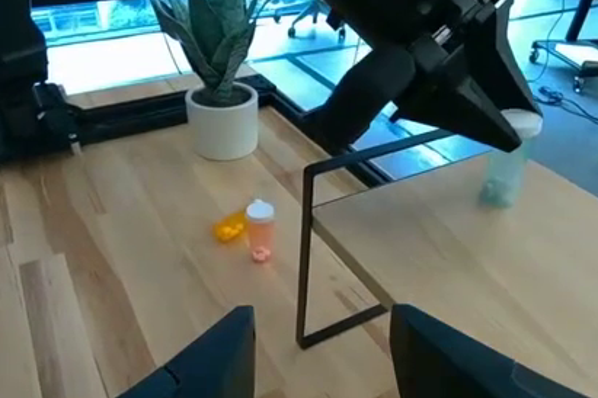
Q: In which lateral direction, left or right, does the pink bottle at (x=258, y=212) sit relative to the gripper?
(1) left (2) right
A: (1) left
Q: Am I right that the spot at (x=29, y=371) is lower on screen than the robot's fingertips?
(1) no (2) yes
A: (2) yes
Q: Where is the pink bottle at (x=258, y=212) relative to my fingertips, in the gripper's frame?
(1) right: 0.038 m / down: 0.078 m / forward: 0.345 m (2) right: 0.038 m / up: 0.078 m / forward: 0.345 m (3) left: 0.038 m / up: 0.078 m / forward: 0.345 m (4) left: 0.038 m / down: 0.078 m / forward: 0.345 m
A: (4) left: 0.038 m / down: 0.078 m / forward: 0.345 m
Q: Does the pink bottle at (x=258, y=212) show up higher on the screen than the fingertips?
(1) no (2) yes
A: (2) yes
